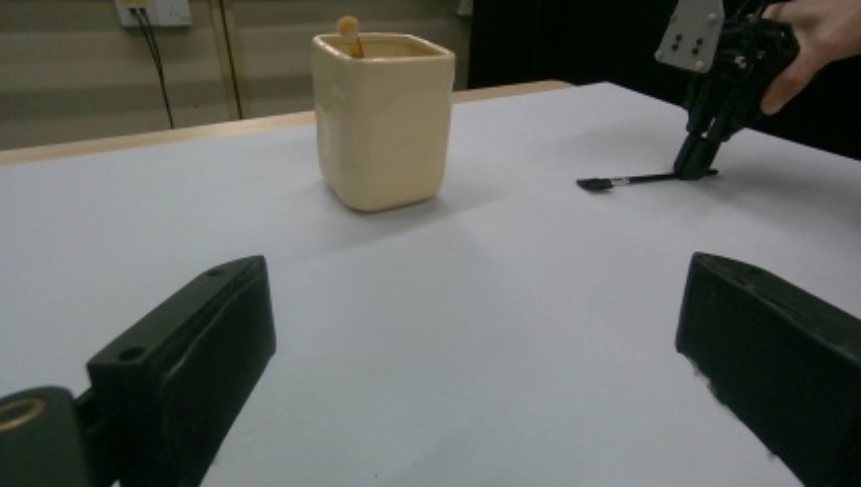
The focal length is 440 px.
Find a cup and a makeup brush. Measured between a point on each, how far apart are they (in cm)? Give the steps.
Cup: pixel (384, 90), depth ≈ 27.3 cm
Makeup brush: pixel (348, 23), depth ≈ 24.4 cm
Difference across the image ≈ 3.2 cm
Depth difference = 27.3 - 24.4 = 2.9 cm
Total distance = sqrt(difference across the image^2 + depth difference^2) = sqrt(3.2^2 + 2.9^2) = 4.3 cm
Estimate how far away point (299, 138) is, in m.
0.43
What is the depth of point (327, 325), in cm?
23.3
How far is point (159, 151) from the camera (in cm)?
38.8
